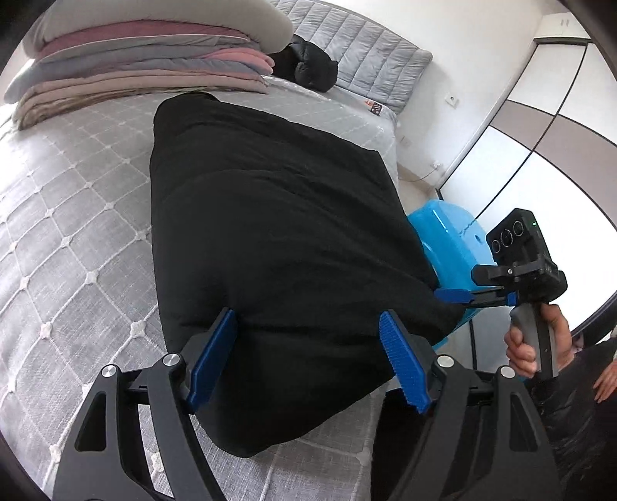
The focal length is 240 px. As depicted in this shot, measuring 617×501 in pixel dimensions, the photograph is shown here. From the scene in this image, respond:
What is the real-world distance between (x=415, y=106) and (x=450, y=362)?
6.466 ft

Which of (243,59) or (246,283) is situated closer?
(246,283)

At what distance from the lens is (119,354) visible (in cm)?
13.4

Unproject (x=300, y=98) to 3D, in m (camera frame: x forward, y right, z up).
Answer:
(0.780, -0.022, 0.604)

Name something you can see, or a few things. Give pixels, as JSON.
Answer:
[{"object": "quilted bed", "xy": [69, 216]}]

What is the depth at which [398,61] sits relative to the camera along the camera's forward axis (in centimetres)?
116.1

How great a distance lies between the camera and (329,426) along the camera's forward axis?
16.1 centimetres

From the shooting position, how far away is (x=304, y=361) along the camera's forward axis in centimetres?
14.0

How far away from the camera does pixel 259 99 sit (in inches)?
24.89

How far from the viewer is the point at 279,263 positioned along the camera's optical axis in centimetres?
16.9

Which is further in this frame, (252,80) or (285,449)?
(252,80)

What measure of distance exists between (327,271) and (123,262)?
197 mm

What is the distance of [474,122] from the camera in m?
1.323

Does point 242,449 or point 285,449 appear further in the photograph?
point 285,449

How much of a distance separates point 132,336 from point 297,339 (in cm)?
13.9

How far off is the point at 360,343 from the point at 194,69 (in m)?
0.772

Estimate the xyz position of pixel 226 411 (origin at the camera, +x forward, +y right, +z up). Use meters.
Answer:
(0.101, -0.042, -0.083)

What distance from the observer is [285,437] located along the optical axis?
108 millimetres
